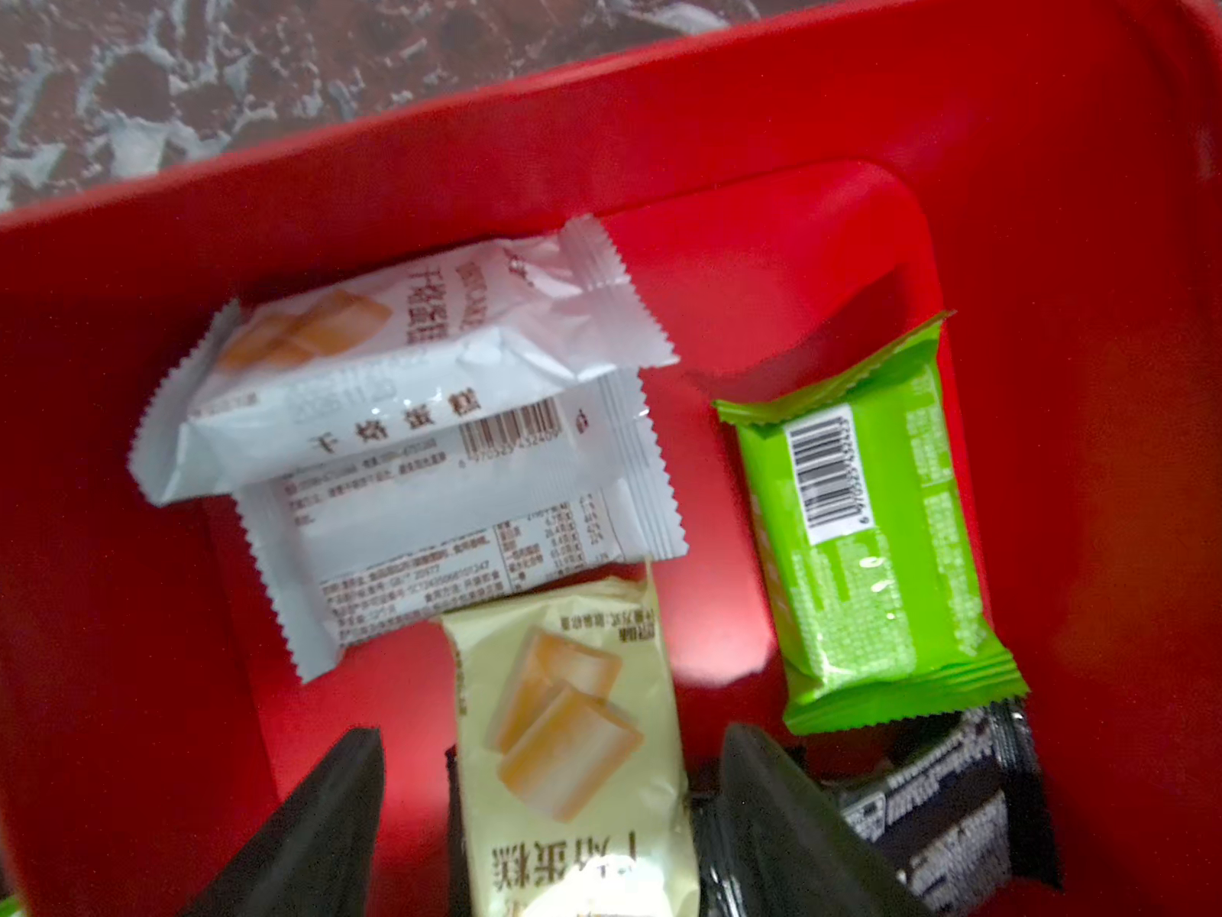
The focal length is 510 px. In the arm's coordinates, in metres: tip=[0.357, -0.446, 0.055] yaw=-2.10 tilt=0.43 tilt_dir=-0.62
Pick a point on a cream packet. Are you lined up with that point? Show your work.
Cream packet: at (581, 841)
Where the gripper would land: (549, 725)
Offset right in the image ~ 0.007 m
Offset up in the image ~ -0.019 m
Image right, in the arm's axes = (cos(yaw), sin(yaw)) = (cos(-2.10), sin(-2.10)) = (-0.505, -0.863)
Image up, in the arm's axes = (-sin(yaw), cos(yaw)) = (0.863, -0.505)
Move = offset right * image right + offset up * image up = 0.007 * (-0.505, -0.863) + (-0.019) * (0.863, -0.505) = (-0.020, 0.004) m
Goal = tip + move = (0.357, -0.446) + (-0.020, 0.004) = (0.337, -0.442) m
Length of the move = sqrt((-0.020)**2 + 0.004**2) = 0.02040 m
Lined up (within 0.02 m)? 0.02040 >= 0.02, so no
